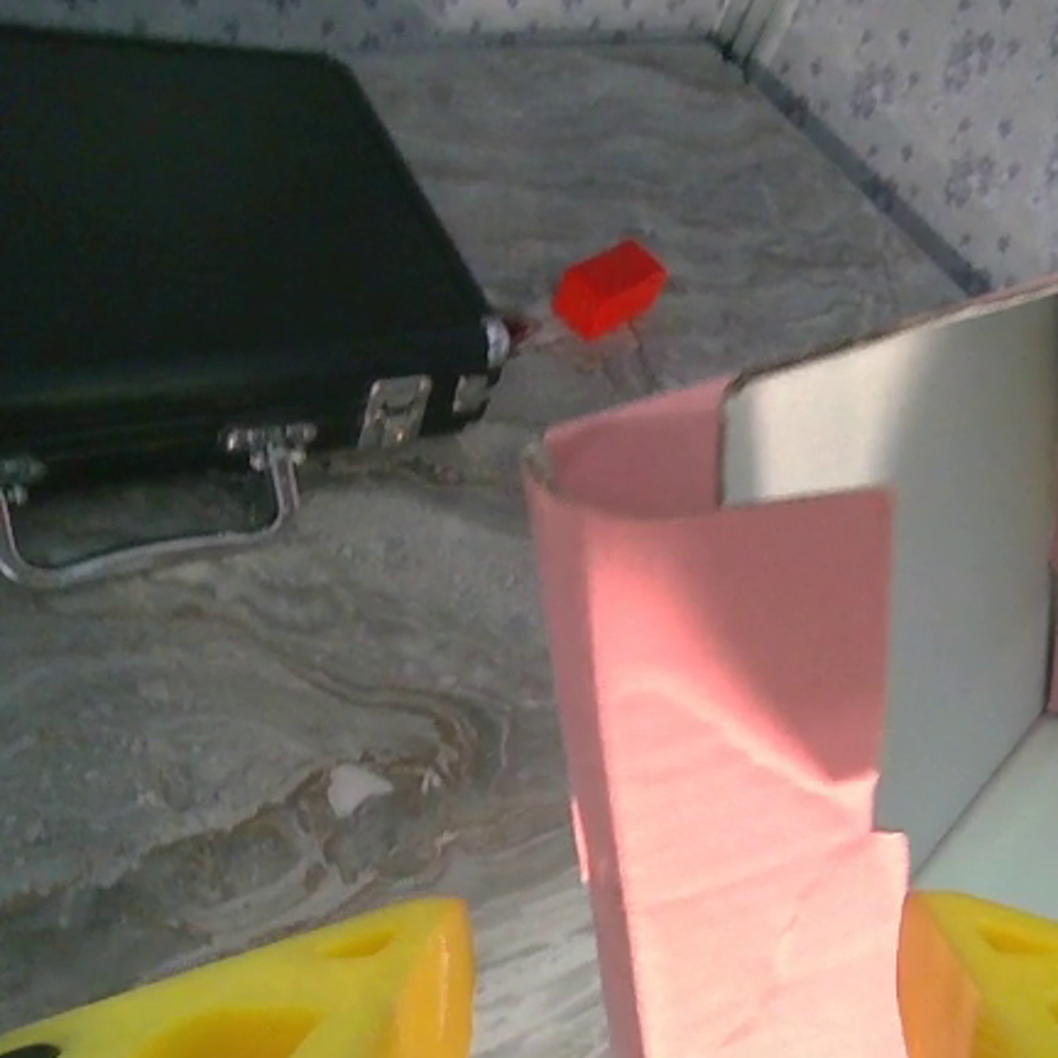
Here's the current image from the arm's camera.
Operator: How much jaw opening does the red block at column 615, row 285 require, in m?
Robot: 0.038
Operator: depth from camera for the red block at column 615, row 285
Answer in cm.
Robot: 51.8
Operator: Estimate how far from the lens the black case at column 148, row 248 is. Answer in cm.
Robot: 35.6
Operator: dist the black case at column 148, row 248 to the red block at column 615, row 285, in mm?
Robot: 235
